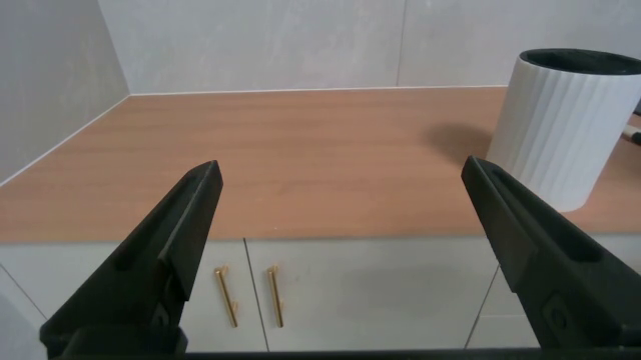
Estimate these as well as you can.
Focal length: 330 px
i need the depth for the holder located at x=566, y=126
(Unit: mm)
404
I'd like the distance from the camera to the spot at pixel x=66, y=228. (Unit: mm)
468
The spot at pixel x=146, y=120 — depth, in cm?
78.9
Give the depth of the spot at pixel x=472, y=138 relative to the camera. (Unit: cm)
67.7
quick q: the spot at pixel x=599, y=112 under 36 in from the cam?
Yes.
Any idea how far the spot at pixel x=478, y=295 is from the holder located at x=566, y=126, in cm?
32.0
